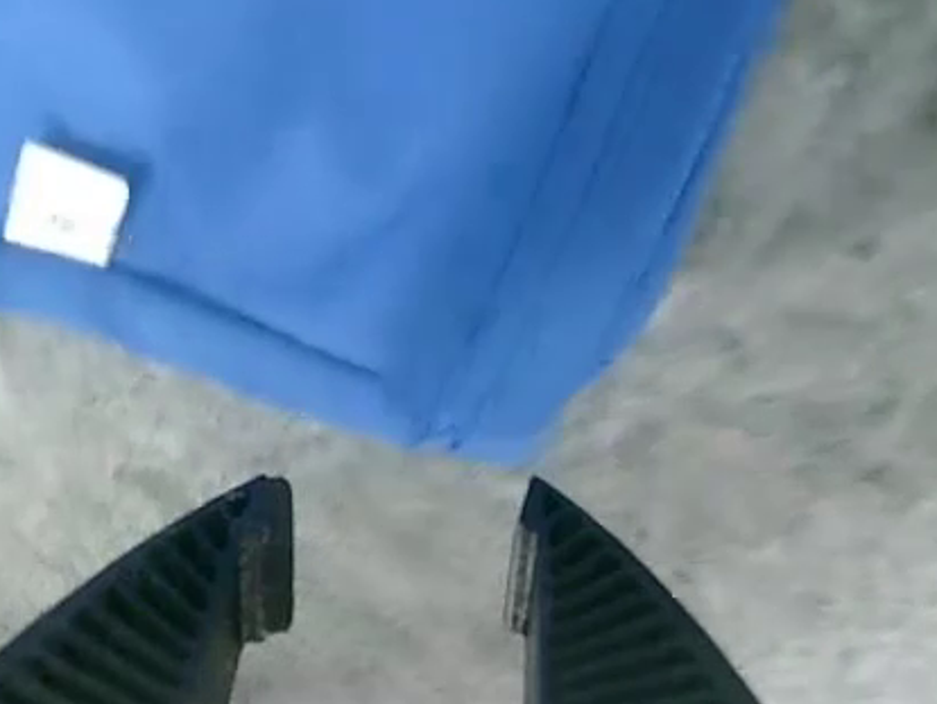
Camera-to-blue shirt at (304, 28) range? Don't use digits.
fourteen centimetres

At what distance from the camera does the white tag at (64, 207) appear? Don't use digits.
sixteen centimetres

